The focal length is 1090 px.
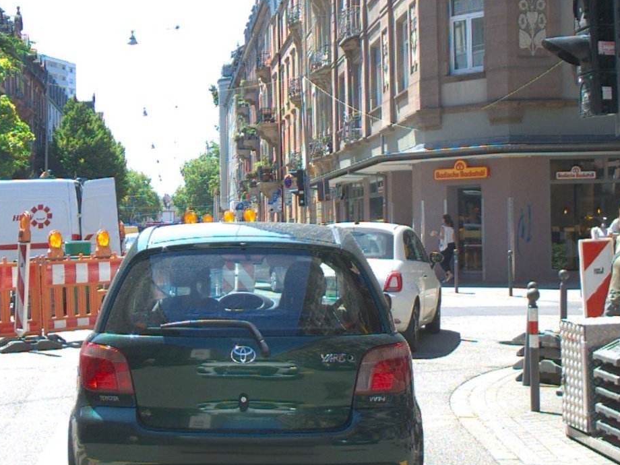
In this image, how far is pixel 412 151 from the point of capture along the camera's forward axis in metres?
28.3

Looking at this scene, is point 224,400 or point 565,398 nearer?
point 224,400

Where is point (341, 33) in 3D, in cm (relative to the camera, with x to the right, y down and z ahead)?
(110, -683, 3948)

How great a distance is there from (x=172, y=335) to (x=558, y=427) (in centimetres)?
441

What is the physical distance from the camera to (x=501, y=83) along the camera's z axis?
91.6 ft

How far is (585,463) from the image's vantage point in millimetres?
7152

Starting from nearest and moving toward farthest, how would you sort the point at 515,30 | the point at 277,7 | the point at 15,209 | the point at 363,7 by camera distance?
the point at 15,209 → the point at 515,30 → the point at 363,7 → the point at 277,7

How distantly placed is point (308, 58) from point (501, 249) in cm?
2710

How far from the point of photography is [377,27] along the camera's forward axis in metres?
35.6

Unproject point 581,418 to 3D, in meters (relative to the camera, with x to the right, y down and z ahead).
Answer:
(1.86, 1.22, 7.73)

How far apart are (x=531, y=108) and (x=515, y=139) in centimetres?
82

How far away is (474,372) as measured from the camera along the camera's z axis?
11694mm

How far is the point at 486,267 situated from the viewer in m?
28.3

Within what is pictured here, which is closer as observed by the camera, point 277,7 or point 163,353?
point 163,353

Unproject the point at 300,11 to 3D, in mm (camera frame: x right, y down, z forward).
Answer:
(-455, -10470, 54483)

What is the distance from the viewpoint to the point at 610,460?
282 inches

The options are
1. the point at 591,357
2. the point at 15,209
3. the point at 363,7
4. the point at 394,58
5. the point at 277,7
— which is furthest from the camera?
the point at 277,7

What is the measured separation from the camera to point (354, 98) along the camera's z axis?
4071cm

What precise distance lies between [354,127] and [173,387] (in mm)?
36436

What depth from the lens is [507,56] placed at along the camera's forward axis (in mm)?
27904

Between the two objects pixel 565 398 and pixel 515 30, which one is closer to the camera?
pixel 565 398

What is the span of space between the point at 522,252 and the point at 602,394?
2063cm

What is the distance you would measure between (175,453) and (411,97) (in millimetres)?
26428
